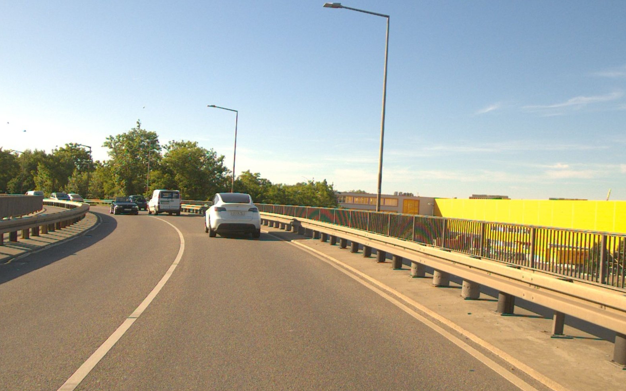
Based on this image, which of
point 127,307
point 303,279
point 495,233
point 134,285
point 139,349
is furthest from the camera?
point 495,233

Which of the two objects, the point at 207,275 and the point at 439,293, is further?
the point at 207,275

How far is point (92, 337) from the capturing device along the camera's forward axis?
6921 millimetres

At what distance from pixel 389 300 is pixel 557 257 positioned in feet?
15.3

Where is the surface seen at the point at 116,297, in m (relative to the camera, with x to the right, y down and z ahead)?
(-2.95, 1.46, 9.54)

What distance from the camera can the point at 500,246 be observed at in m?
15.1

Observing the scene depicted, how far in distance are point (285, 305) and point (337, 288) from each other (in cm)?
205

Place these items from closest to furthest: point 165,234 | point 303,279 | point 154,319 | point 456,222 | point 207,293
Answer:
1. point 154,319
2. point 207,293
3. point 303,279
4. point 456,222
5. point 165,234

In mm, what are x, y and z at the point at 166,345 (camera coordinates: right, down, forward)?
(-1503, 1473, 6543)

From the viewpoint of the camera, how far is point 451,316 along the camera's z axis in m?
8.21

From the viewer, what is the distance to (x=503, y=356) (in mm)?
6367

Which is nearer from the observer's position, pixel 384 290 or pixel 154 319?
pixel 154 319

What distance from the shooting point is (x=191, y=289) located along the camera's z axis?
417 inches

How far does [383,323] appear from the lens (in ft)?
26.5

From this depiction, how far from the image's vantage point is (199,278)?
39.2 ft

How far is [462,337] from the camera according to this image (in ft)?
23.7

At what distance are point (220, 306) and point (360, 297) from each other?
229 centimetres

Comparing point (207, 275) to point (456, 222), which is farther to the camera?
point (456, 222)

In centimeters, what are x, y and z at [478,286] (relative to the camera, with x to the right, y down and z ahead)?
(246, 130, 964)

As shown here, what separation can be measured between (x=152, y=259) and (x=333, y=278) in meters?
5.03

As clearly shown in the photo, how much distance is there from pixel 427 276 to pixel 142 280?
5320 mm

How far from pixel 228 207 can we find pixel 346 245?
5690 mm

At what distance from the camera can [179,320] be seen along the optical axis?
7849mm
